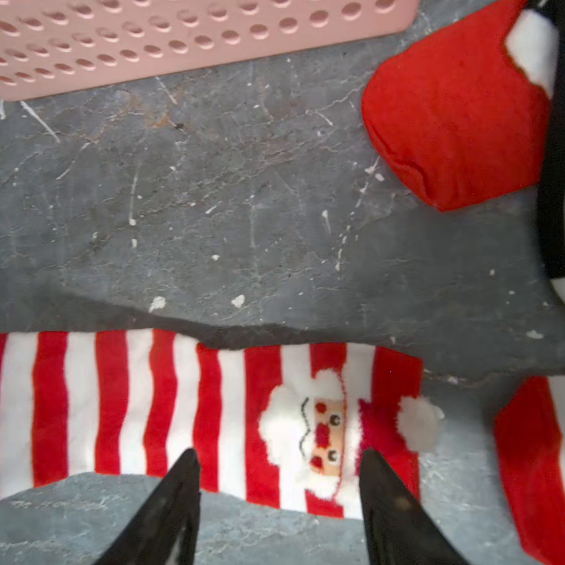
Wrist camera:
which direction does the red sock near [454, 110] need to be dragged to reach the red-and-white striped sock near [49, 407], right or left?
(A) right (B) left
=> B
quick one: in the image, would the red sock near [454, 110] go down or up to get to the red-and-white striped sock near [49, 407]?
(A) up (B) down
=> B
